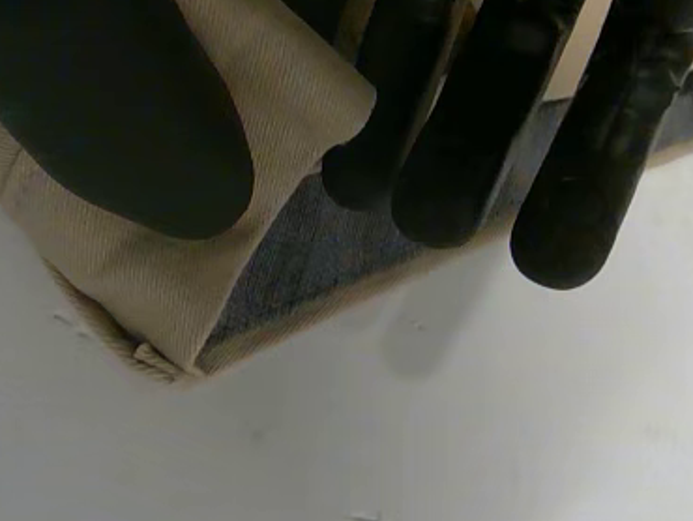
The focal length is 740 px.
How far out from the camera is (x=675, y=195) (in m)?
0.192

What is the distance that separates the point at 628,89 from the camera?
114mm

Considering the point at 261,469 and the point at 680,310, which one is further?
the point at 680,310

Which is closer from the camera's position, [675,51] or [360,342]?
[675,51]

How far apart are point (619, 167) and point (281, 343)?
0.224ft

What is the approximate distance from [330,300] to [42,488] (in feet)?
0.205

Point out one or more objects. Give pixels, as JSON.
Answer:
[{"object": "tan cloth", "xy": [248, 68]}]

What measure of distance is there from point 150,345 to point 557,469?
0.089m

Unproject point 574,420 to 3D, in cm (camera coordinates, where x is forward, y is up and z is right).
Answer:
(16.2, -3.5, 5.0)

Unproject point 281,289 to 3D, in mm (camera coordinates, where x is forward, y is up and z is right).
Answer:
(145, -6, -13)

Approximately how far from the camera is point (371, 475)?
142mm

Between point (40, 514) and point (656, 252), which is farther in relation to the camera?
point (656, 252)

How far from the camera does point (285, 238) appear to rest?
0.149 metres

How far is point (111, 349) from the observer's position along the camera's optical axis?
13.0cm

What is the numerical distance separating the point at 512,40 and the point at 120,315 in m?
0.081

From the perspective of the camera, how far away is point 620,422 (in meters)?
0.166

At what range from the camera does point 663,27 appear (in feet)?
0.369

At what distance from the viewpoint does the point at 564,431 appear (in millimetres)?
160
